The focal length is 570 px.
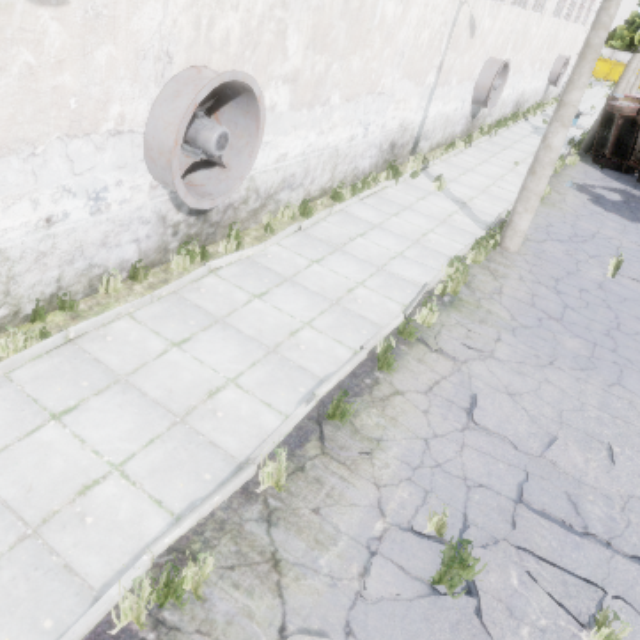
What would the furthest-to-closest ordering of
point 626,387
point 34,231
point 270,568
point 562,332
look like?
point 562,332 > point 626,387 > point 34,231 > point 270,568

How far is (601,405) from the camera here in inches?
374

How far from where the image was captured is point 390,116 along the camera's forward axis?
51.8 feet

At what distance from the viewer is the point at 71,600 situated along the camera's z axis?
5.03 meters

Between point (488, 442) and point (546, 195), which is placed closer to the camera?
point (488, 442)

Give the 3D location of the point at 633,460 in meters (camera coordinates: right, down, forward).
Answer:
(4.19, 1.80, 8.45)

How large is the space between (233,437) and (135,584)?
88.8 inches

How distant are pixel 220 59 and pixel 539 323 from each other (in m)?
7.62

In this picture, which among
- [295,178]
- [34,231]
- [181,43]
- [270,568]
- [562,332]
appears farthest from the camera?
[295,178]

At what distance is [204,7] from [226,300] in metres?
4.53

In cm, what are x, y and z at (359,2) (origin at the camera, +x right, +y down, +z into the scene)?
(82, -675, 1129)

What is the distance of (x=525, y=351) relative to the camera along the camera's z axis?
10292 mm

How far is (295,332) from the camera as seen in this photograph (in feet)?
29.7

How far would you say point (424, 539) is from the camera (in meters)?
6.47

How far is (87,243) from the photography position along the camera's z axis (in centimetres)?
790

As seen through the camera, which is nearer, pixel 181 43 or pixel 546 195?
pixel 181 43

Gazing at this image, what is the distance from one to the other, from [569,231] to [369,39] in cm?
809

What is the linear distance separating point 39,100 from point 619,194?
21.2 metres

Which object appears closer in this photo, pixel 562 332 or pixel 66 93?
pixel 66 93

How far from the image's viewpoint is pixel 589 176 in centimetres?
2303

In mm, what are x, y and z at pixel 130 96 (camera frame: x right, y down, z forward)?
(-2604, -3057, 7208)

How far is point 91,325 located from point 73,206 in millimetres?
1676

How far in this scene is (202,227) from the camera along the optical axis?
10259 mm
